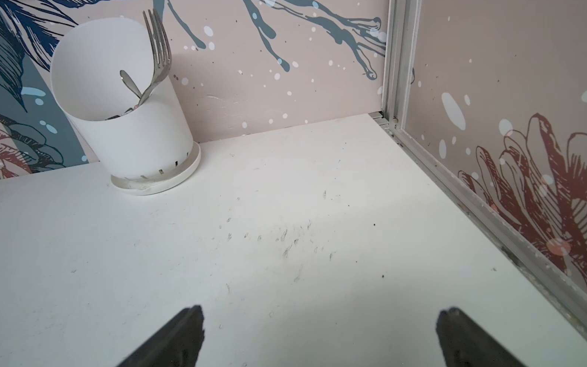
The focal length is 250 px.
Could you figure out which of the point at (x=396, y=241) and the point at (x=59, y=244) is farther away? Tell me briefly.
The point at (x=59, y=244) is more distant.
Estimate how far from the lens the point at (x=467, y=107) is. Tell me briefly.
It's about 336 mm away.
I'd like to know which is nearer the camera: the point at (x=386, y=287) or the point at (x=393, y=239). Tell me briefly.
It's the point at (x=386, y=287).
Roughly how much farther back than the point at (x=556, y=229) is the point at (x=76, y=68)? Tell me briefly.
It's 69 mm deeper.
